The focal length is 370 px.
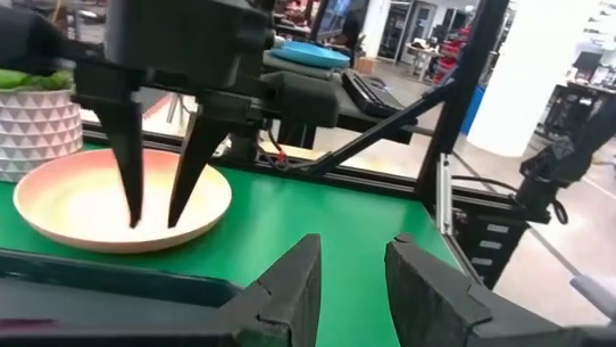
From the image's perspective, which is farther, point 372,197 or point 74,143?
point 372,197

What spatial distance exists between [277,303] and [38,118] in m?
0.556

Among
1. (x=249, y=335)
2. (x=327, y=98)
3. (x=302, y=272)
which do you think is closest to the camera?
(x=249, y=335)

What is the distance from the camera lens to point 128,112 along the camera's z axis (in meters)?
0.193

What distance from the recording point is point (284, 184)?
2.201 feet

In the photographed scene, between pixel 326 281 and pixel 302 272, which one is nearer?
pixel 302 272

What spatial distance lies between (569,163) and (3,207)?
0.910 metres

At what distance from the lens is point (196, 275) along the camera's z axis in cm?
38.2

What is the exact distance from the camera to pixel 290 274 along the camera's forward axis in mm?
78

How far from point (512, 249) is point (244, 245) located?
615 millimetres

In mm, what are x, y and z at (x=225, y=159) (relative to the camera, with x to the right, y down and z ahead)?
(-152, -25, 691)

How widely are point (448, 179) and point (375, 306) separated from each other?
365 mm

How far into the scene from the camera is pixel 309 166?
71.4cm

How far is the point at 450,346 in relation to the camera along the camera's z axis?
63 mm

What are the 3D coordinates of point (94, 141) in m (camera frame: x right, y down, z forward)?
(-0.376, -0.056, 0.662)

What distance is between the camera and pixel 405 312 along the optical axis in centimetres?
8.5

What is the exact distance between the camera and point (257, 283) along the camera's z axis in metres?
0.074

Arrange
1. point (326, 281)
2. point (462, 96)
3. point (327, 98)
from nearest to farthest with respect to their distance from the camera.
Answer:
point (327, 98)
point (326, 281)
point (462, 96)

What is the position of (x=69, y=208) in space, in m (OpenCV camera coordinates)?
(-0.300, 0.045, 0.471)

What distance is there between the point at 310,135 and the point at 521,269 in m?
2.006

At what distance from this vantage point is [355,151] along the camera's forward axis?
70.5cm

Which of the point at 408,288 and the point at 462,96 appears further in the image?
the point at 462,96

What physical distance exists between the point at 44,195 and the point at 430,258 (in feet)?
1.707
